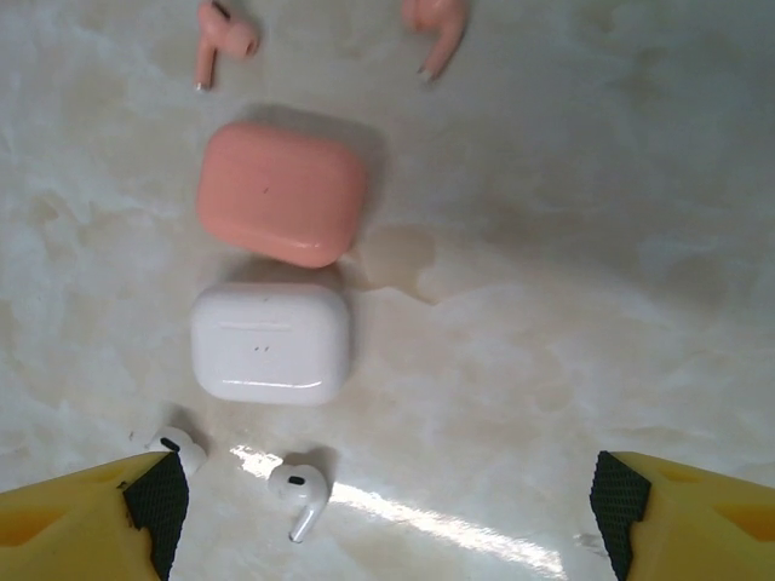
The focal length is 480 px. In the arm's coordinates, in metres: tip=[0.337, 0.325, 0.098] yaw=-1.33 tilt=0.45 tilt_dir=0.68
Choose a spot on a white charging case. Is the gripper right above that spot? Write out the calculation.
White charging case: pixel (270, 344)
Spot straight below the gripper: (435, 380)
Offset right in the picture ~ -0.056 m
Offset up in the picture ~ 0.015 m
Picture right, in the arm's axes = (cos(yaw), sin(yaw)) = (cos(-1.33), sin(-1.33)) = (0.238, -0.971)
Picture up, in the arm's axes = (-sin(yaw), cos(yaw)) = (0.971, 0.238)
Move = offset right * picture right + offset up * picture up = -0.056 * (0.238, -0.971) + 0.015 * (0.971, 0.238) = (0.001, 0.058) m
New position = tip + move = (0.337, 0.325) + (0.001, 0.058) = (0.338, 0.383) m
Distance to move = sqrt(0.001**2 + 0.058**2) = 0.058 m
Lined up (within 0.02 m)? 0.058 >= 0.02, so no
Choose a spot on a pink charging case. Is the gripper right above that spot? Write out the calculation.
Pink charging case: pixel (281, 193)
Spot straight below the gripper: (435, 380)
Offset right in the picture ~ -0.050 m
Offset up in the picture ~ 0.067 m
Picture right, in the arm's axes = (cos(yaw), sin(yaw)) = (cos(-1.33), sin(-1.33)) = (0.238, -0.971)
Picture up, in the arm's axes = (-sin(yaw), cos(yaw)) = (0.971, 0.238)
Move = offset right * picture right + offset up * picture up = -0.050 * (0.238, -0.971) + 0.067 * (0.971, 0.238) = (0.053, 0.064) m
New position = tip + move = (0.337, 0.325) + (0.053, 0.064) = (0.390, 0.389) m
Distance to move = sqrt(0.053**2 + 0.064**2) = 0.083 m
Lined up (within 0.02 m)? 0.083 >= 0.02, so no
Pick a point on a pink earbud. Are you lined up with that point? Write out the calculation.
Pink earbud: pixel (224, 35)
Spot straight below the gripper: (435, 380)
Offset right in the picture ~ -0.075 m
Offset up in the picture ~ 0.126 m
Picture right, in the arm's axes = (cos(yaw), sin(yaw)) = (cos(-1.33), sin(-1.33)) = (0.238, -0.971)
Picture up, in the arm's axes = (-sin(yaw), cos(yaw)) = (0.971, 0.238)
Move = offset right * picture right + offset up * picture up = -0.075 * (0.238, -0.971) + 0.126 * (0.971, 0.238) = (0.104, 0.103) m
New position = tip + move = (0.337, 0.325) + (0.104, 0.103) = (0.441, 0.428) m
Distance to move = sqrt(0.104**2 + 0.103**2) = 0.146 m
Lined up (within 0.02 m)? 0.146 >= 0.02, so no
